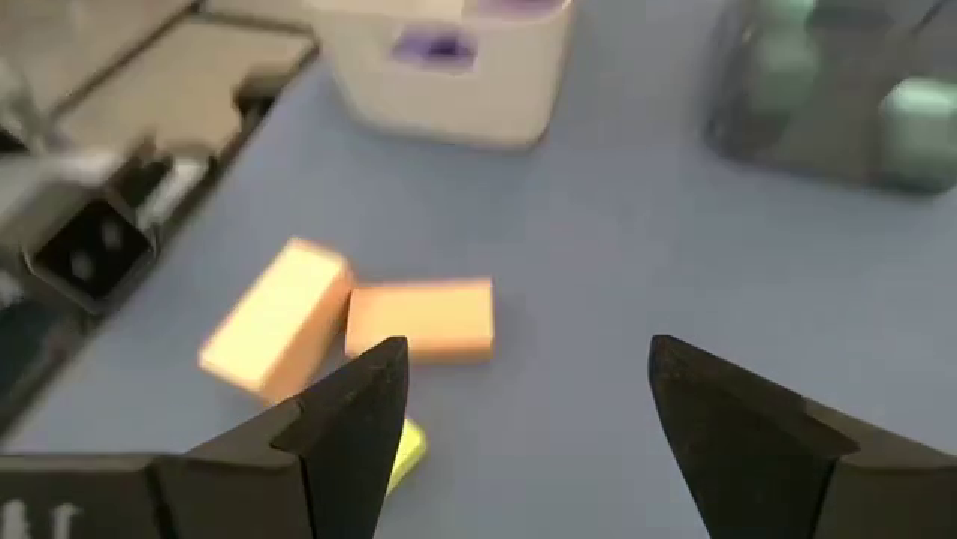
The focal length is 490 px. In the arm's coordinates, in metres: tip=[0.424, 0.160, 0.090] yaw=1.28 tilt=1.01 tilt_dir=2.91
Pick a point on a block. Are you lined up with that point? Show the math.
Block: pixel (263, 351)
Spot straight below the gripper: (530, 463)
Error right in the picture ~ -0.095 m
Error up in the picture ~ 0.032 m
Picture right, in the arm's axes = (cos(yaw), sin(yaw)) = (cos(1.28), sin(1.28)) = (0.287, 0.958)
Picture up, in the arm's axes = (-sin(yaw), cos(yaw)) = (-0.958, 0.287)
Move = error right * picture right + error up * picture up = -0.095 * (0.287, 0.958) + 0.032 * (-0.958, 0.287) = (-0.058, -0.082) m
Target = tip + move = (0.424, 0.160) + (-0.058, -0.082) = (0.366, 0.078) m
Length of the move = sqrt((-0.058)**2 + (-0.082)**2) = 0.100 m
Lined up (within 0.02 m)? 0.100 >= 0.02, so no
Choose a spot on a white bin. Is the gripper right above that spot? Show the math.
White bin: pixel (450, 65)
Spot straight below the gripper: (530, 463)
Error right in the picture ~ -0.028 m
Error up in the picture ~ 0.169 m
Picture right, in the arm's axes = (cos(yaw), sin(yaw)) = (cos(1.28), sin(1.28)) = (0.287, 0.958)
Picture up, in the arm's axes = (-sin(yaw), cos(yaw)) = (-0.958, 0.287)
Move = error right * picture right + error up * picture up = -0.028 * (0.287, 0.958) + 0.169 * (-0.958, 0.287) = (-0.170, 0.022) m
Target = tip + move = (0.424, 0.160) + (-0.170, 0.022) = (0.254, 0.182) m
Length of the move = sqrt((-0.170)**2 + 0.022**2) = 0.171 m
Lined up (within 0.02 m)? 0.171 >= 0.02, so no
